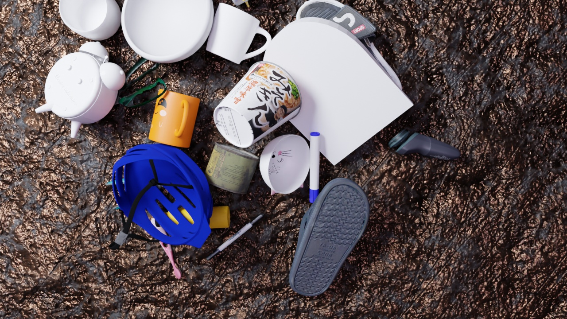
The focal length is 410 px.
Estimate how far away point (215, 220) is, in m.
0.789
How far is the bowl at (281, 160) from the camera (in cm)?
78.4
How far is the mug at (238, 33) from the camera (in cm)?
76.4
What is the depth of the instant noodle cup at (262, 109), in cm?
72.0
